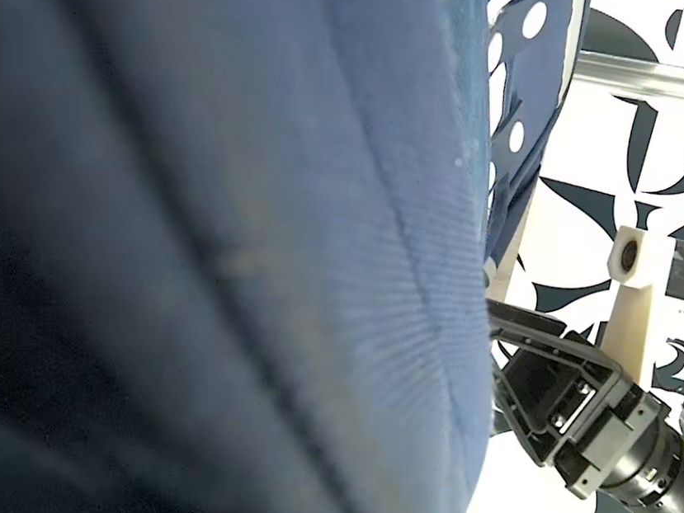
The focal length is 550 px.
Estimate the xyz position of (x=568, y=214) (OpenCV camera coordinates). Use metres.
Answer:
(0.330, -0.056, 0.769)

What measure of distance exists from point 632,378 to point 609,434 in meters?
0.029

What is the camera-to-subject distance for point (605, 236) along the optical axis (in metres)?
0.743

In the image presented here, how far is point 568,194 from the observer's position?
770 millimetres

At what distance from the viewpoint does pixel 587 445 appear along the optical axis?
0.857 feet

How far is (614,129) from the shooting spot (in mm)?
748

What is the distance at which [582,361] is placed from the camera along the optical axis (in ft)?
0.883

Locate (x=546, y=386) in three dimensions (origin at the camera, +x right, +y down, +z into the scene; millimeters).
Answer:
(109, 64, 279)

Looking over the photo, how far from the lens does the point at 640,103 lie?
28.91 inches

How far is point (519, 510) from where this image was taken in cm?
77.0

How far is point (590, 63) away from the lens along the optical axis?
29.51 inches

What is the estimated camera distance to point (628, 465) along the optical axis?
283 mm

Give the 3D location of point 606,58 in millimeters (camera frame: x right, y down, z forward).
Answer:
(368, -256, 739)
